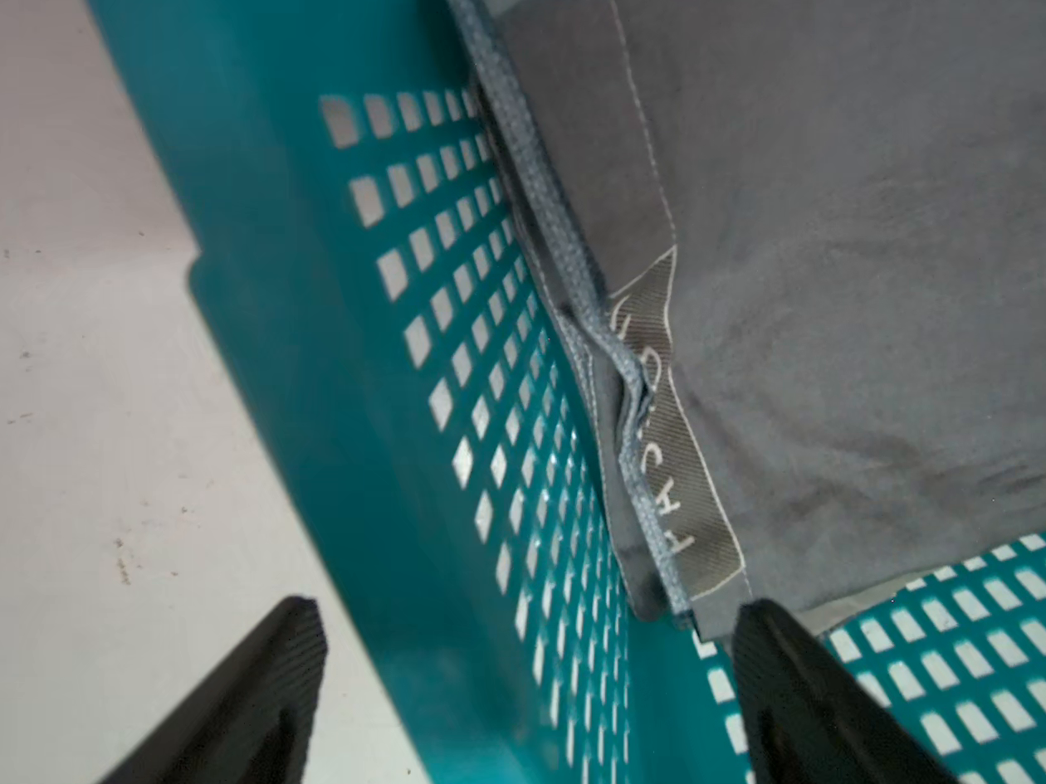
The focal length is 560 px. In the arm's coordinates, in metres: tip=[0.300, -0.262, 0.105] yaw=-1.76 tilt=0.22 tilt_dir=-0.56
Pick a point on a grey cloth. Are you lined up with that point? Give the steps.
Grey cloth: pixel (941, 64)
Going straight down, the gripper lands at: (517, 551)
Offset right in the picture ≈ 0.113 m
Offset up in the picture ≈ 0.094 m
Picture right, in the arm's axes = (cos(yaw), sin(yaw)) = (cos(-1.76), sin(-1.76)) = (-0.188, -0.982)
Picture up, in the arm's axes = (-sin(yaw), cos(yaw)) = (0.982, -0.188)
Move = offset right * picture right + offset up * picture up = 0.113 * (-0.188, -0.982) + 0.094 * (0.982, -0.188) = (0.071, -0.129) m
Goal = tip + move = (0.300, -0.262) + (0.071, -0.129) = (0.371, -0.391) m
Length of the move = sqrt(0.071^2 + (-0.129)^2) = 0.147 m
Lined up (within 0.02 m)? 0.147 >= 0.02, so no
